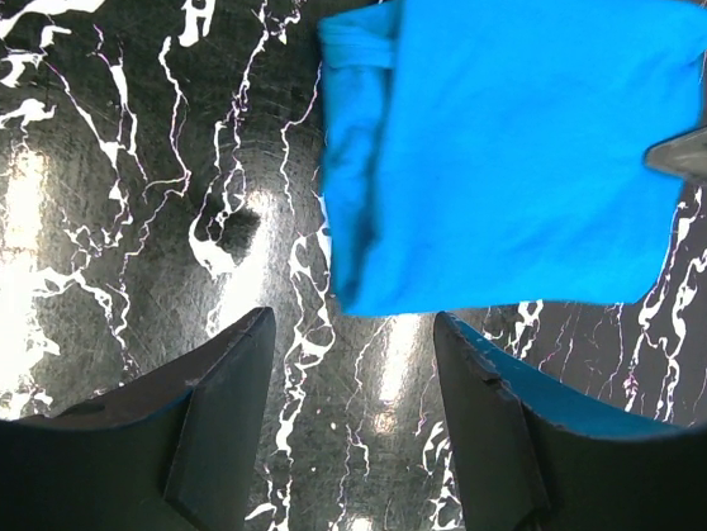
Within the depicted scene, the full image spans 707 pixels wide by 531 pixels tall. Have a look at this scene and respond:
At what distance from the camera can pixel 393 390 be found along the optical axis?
0.318 metres

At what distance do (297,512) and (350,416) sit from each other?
6.9cm

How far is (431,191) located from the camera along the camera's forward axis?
269mm

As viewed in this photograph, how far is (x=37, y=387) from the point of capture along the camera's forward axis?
0.786ft

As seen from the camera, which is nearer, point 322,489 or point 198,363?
point 198,363

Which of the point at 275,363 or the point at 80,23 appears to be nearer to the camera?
the point at 80,23

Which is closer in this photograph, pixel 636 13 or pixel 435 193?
pixel 435 193

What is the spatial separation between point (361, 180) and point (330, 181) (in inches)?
0.67

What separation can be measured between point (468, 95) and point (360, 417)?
203 mm

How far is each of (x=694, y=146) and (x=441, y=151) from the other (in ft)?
0.622

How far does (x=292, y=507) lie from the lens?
12.13 inches

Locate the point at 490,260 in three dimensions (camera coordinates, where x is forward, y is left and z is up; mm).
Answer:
(288, -81, 3)

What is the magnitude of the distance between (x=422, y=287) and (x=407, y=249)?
2.4 cm

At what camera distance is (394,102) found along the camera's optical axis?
0.250 m

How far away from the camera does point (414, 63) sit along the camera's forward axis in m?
0.248

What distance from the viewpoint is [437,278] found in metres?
0.279

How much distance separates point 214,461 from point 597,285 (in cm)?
30.4

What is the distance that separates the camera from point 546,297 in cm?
31.5

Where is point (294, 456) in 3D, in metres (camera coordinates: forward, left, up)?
(0.301, 0.036, -0.116)

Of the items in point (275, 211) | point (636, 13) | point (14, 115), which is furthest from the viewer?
point (636, 13)

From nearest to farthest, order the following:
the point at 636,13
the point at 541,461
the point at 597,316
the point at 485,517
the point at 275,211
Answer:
the point at 541,461, the point at 485,517, the point at 275,211, the point at 636,13, the point at 597,316

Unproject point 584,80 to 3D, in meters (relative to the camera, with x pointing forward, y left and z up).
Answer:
(0.294, -0.140, 0.112)

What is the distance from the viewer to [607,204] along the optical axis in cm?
32.1
